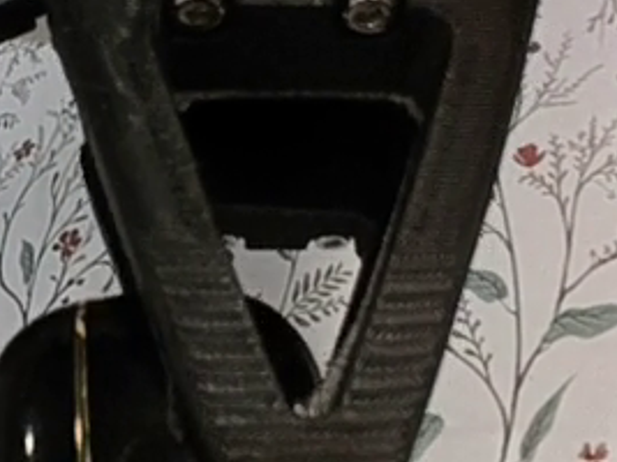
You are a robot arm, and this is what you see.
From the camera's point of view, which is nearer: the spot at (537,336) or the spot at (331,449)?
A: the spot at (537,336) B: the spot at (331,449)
B
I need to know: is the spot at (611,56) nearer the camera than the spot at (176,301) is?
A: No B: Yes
A
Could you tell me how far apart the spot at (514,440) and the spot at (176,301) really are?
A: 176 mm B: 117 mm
A
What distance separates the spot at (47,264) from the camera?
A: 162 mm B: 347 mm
B
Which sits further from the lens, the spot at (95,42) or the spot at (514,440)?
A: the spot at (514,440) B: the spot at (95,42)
A
